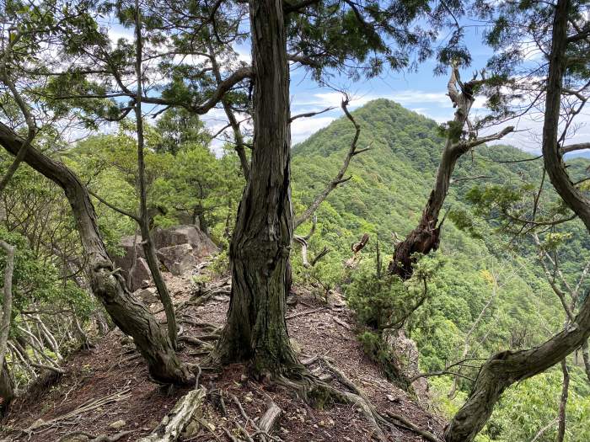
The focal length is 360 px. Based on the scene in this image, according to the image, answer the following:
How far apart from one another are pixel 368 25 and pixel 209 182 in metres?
10.7

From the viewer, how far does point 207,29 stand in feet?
15.8

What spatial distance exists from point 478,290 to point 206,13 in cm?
2735

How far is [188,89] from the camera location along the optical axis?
4.06 metres

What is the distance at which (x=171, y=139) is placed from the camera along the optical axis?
14523 mm

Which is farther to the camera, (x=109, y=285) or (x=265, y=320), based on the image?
(x=265, y=320)

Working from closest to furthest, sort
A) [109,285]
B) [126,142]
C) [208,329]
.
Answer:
[109,285]
[208,329]
[126,142]

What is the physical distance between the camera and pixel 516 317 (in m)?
25.5

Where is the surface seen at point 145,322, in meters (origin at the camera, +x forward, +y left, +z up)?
(2.60, 1.08, -0.73)

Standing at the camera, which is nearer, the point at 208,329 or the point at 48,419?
the point at 48,419

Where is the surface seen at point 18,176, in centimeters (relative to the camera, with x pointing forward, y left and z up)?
(583, 449, 72)

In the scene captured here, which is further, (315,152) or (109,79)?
(315,152)

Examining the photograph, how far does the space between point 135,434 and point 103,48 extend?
319 cm

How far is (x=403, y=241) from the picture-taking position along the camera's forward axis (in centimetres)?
716

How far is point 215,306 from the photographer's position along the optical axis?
20.1 feet

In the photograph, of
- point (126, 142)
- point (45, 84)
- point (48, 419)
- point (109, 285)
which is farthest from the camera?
point (126, 142)

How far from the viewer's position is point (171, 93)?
3.69 m

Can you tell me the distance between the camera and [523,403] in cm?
1085

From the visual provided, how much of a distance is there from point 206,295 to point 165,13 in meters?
4.34

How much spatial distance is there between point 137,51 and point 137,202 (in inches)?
364

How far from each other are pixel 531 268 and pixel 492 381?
108ft

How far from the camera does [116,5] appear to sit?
3494 mm

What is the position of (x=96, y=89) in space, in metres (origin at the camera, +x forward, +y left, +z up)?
(3.54, 1.95, 1.29)
